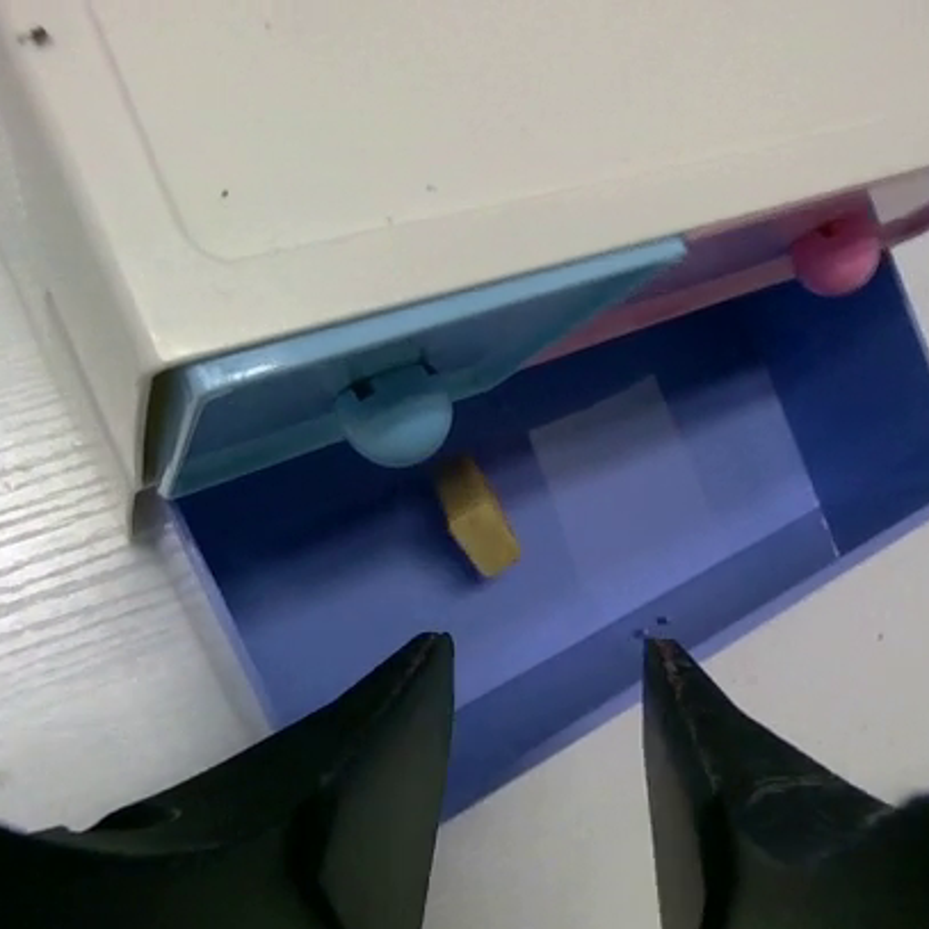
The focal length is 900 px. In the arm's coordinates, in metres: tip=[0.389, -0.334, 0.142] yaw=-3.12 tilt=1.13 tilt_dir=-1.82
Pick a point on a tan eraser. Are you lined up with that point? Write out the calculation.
Tan eraser: at (480, 526)
Going straight down, the gripper lands at: (348, 681)
Error right in the image: about 0.025 m
Error up in the image: about 0.041 m
Image right, in the arm's axes = (cos(yaw), sin(yaw)) = (cos(-3.12), sin(-3.12)) = (-1.000, -0.022)
Image up, in the arm's axes = (-sin(yaw), cos(yaw)) = (0.022, -1.000)
Move = error right * image right + error up * image up = 0.025 * (-1.000, -0.022) + 0.041 * (0.022, -1.000) = (-0.024, -0.042) m
New position = tip + move = (0.389, -0.334) + (-0.024, -0.042) = (0.365, -0.376) m
Length of the move = sqrt((-0.024)^2 + (-0.042)^2) = 0.048 m
Lined up (within 0.02 m)? 0.048 >= 0.02, so no
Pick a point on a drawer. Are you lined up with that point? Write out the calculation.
Drawer: at (701, 466)
Going straight down, the gripper lands at: (348, 681)
Error right in the image: about 0.122 m
Error up in the image: about 0.078 m
Image right, in the arm's axes = (cos(yaw), sin(yaw)) = (cos(-3.12), sin(-3.12)) = (-1.000, -0.022)
Image up, in the arm's axes = (-sin(yaw), cos(yaw)) = (0.022, -1.000)
Move = error right * image right + error up * image up = 0.122 * (-1.000, -0.022) + 0.078 * (0.022, -1.000) = (-0.120, -0.081) m
New position = tip + move = (0.389, -0.334) + (-0.120, -0.081) = (0.269, -0.415) m
Length of the move = sqrt((-0.120)^2 + (-0.081)^2) = 0.145 m
Lined up (within 0.02 m)? 0.145 >= 0.02, so no
